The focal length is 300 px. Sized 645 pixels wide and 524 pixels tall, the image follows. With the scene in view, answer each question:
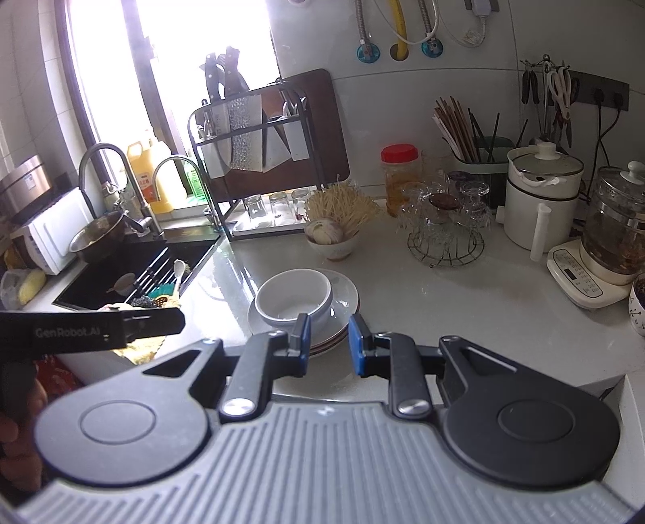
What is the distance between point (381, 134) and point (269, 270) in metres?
0.446

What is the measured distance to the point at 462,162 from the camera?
61.5cm

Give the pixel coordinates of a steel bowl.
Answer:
(97, 238)

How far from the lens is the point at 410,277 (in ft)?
1.822

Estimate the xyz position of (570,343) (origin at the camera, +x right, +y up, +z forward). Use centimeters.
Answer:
(38.7, -15.3, 33.5)

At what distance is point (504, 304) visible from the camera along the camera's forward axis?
0.441 meters

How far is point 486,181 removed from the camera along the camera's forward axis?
630 mm

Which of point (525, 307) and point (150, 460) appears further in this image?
point (525, 307)

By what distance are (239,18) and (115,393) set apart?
3.109 feet

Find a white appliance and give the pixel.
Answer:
[48, 238]

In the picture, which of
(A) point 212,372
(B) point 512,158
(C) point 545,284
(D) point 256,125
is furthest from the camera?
(D) point 256,125

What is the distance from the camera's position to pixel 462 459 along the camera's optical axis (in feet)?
0.126

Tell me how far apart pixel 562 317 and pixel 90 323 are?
0.588 metres

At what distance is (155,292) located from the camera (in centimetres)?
81.8

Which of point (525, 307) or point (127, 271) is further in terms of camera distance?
point (127, 271)

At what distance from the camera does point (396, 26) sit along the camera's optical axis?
516mm

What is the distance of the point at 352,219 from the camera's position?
1.980 feet

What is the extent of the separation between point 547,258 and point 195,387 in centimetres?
59.9

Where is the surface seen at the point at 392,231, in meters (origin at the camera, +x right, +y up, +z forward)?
(0.158, 0.036, 0.695)
